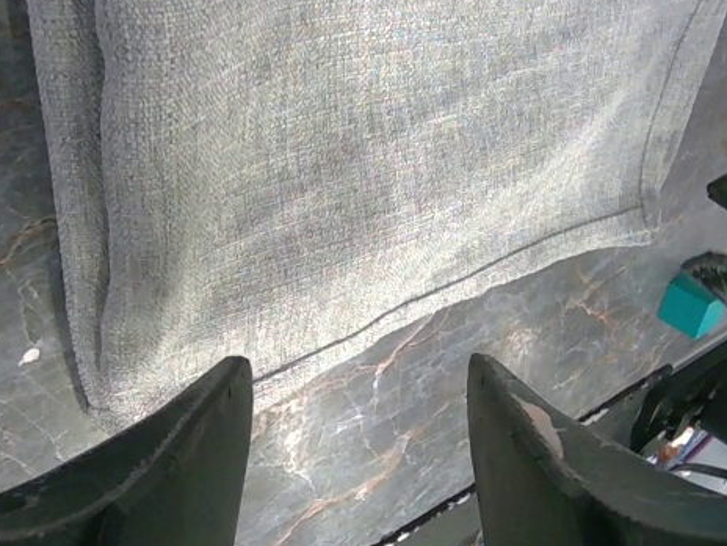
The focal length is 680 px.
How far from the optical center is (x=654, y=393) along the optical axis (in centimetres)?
45.5

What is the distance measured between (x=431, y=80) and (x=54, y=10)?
10.2cm

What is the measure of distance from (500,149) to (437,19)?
0.155ft

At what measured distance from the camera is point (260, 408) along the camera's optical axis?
0.693 ft

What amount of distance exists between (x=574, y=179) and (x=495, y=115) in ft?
0.210

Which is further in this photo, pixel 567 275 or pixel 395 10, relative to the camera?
pixel 567 275

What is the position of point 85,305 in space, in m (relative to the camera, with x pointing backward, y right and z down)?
(-0.151, -0.062, 0.007)

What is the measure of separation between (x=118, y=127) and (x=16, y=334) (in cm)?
5.3

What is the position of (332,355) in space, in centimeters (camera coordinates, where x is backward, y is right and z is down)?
(-21.6, -1.0, 2.6)

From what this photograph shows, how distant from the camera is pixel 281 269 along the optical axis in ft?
0.592

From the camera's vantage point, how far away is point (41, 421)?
0.164 metres

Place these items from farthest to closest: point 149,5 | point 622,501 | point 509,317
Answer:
point 509,317, point 149,5, point 622,501

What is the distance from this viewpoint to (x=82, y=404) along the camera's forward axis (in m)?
0.170

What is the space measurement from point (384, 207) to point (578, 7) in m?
0.094

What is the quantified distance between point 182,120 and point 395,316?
4.21 inches

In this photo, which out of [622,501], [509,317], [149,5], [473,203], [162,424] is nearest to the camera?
[622,501]

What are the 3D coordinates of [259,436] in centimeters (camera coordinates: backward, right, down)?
(-21.9, -3.4, 5.3)

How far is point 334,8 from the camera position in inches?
6.32

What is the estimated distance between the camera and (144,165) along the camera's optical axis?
0.144 metres

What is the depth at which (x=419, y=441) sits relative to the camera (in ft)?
0.945

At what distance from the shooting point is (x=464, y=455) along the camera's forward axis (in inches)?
12.74

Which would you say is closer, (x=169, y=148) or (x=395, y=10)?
(x=169, y=148)

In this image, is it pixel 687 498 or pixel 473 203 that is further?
pixel 473 203
